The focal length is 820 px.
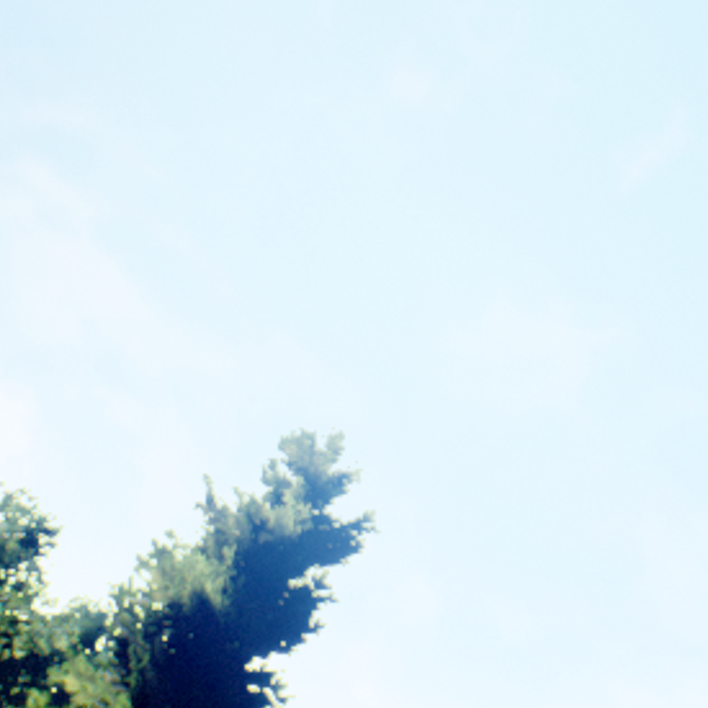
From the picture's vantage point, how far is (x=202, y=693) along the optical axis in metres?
19.2

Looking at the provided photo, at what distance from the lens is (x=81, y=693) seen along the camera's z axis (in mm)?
20600

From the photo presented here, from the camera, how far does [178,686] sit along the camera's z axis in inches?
818

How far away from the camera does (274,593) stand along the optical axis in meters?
22.0

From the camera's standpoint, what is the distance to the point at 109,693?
2063cm

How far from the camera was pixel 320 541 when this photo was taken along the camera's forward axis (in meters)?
23.2

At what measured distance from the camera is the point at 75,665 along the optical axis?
2071 centimetres

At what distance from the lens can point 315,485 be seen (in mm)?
23388

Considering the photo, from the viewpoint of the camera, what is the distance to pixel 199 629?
2089cm
